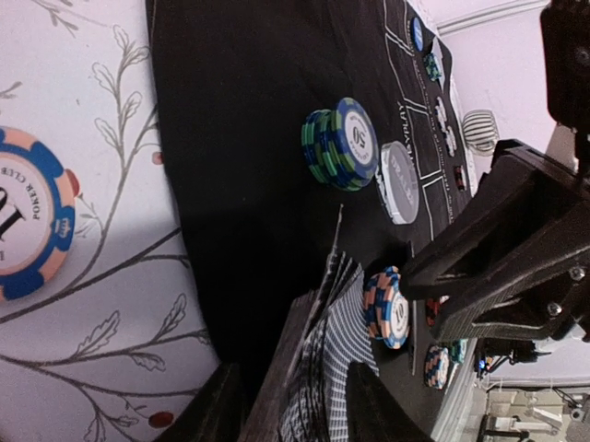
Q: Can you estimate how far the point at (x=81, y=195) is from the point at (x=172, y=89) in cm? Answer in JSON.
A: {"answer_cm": 4.4}
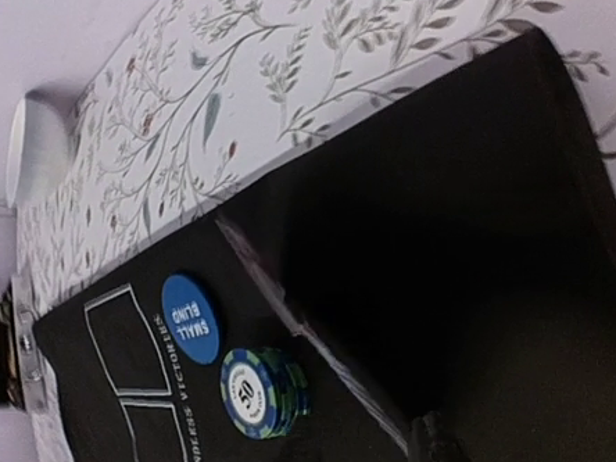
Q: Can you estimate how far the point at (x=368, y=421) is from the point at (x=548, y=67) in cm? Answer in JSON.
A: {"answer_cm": 12.9}
